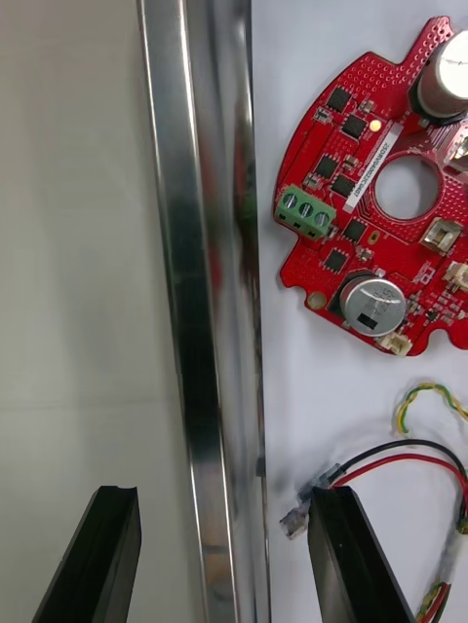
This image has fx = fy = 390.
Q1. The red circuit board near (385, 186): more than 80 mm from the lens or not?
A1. Yes.

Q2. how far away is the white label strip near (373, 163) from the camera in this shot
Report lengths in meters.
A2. 0.112 m.

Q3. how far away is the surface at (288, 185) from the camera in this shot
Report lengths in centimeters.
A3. 11.7 cm.

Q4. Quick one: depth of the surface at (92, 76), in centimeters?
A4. 11.3 cm.

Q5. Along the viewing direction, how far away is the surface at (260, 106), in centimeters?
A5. 11.4 cm.

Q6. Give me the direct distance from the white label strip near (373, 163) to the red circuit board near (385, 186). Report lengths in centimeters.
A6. 0.8 cm.

